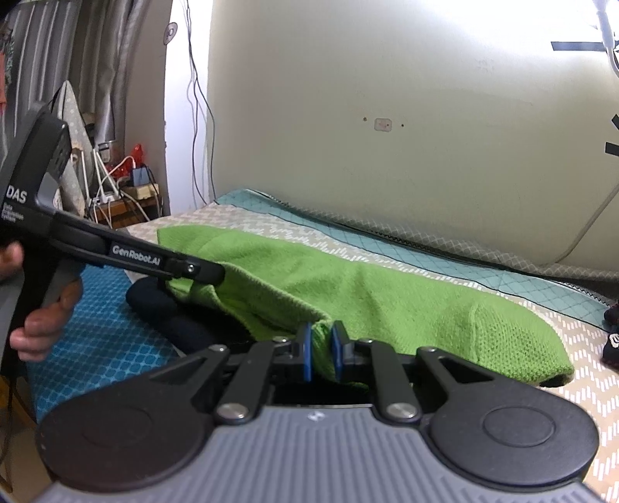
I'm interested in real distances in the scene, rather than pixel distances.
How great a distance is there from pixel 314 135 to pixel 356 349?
0.57m

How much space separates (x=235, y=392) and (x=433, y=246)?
1.568 ft

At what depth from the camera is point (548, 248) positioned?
14.71 inches

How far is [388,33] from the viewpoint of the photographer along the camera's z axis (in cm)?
40.8

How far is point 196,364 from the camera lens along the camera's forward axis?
7.7cm

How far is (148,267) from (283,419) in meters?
0.18

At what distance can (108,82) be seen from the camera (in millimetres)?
701

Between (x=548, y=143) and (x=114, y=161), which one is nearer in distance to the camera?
(x=548, y=143)

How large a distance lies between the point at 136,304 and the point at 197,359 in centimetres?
24.4

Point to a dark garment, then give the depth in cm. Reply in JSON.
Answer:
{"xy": [166, 310], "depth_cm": 25.0}

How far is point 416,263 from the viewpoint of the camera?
1.410ft

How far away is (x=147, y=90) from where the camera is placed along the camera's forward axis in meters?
0.66

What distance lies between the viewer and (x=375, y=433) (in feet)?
0.16

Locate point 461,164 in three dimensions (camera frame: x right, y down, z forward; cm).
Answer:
(25.1, -16.7, 43.4)

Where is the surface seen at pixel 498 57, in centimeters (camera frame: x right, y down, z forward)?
(31.0, -34.8, 31.9)

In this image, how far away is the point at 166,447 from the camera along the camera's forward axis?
3.9 cm

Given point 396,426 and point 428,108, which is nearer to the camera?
point 396,426

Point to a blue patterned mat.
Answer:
(97, 310)

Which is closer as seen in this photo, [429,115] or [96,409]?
[96,409]
